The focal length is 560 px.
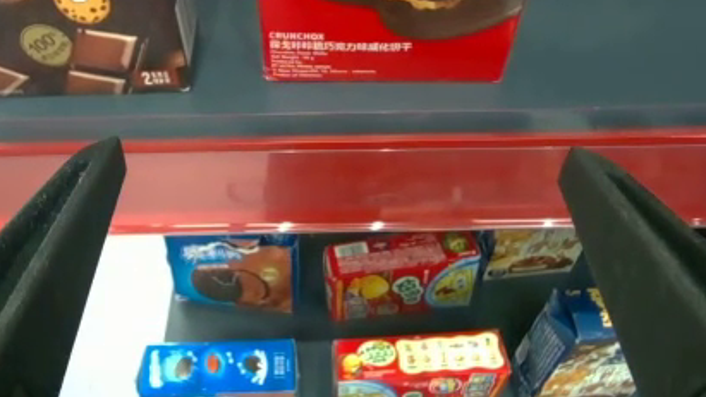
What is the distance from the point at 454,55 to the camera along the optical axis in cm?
21.1

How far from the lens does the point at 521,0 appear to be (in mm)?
196

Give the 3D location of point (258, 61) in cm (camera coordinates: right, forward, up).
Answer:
(-3.8, 22.3, 5.5)

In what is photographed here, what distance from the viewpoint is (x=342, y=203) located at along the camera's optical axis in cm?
21.4

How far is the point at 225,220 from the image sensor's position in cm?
21.4

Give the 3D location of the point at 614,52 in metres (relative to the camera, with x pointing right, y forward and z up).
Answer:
(0.106, 0.239, 0.060)

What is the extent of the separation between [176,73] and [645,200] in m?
0.163

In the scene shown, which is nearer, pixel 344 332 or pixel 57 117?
pixel 57 117

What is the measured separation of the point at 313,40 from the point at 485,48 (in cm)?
6.3

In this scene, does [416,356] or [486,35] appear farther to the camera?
[416,356]

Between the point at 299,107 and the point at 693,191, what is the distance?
153mm

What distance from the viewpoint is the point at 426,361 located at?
0.461 metres

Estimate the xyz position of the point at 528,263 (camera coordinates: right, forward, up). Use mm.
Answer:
(174, 584, -66)

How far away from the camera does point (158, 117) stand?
0.205m

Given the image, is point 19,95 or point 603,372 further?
point 603,372

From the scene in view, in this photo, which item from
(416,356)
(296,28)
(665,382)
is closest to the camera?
(665,382)

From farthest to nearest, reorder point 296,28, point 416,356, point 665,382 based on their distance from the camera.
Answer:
point 416,356, point 296,28, point 665,382

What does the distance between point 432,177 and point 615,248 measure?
4.09 inches

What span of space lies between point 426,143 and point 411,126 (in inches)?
0.42

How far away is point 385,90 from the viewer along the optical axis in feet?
0.709

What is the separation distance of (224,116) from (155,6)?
4.5 cm

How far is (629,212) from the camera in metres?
0.110

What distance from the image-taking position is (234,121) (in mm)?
206
